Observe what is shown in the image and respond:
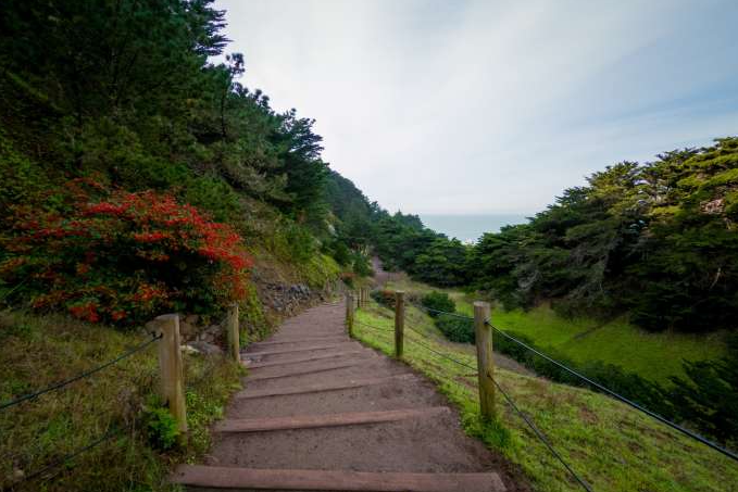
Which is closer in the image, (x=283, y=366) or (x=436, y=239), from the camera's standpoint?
(x=283, y=366)

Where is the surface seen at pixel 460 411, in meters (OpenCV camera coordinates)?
(1.05, 1.90, 3.22)

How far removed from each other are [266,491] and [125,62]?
7.91m

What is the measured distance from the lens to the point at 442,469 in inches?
93.3

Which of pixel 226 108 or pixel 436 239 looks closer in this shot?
pixel 226 108

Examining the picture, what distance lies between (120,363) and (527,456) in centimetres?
448

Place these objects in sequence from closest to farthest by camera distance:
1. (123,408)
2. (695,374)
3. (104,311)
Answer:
(123,408), (104,311), (695,374)

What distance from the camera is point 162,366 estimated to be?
2.46 meters

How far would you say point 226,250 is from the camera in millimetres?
5086

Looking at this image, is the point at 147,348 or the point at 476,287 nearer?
the point at 147,348

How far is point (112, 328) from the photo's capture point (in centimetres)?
394

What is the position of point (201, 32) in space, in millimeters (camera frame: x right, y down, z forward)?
(-3728, -4750, 6317)

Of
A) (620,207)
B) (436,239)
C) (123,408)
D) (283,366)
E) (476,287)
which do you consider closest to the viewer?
(123,408)

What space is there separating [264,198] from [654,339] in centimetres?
2059

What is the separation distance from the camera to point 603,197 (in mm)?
21862

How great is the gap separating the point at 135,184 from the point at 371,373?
22.7 feet

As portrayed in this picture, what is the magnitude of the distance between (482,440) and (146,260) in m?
5.28

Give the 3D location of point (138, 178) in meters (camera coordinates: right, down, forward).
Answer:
(-5.48, -1.59, 6.70)

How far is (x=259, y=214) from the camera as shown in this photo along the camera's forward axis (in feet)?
38.0

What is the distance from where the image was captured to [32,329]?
10.2ft

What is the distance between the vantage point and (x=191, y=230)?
4628 mm

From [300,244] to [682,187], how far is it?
74.4 feet

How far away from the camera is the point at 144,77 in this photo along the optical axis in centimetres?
609
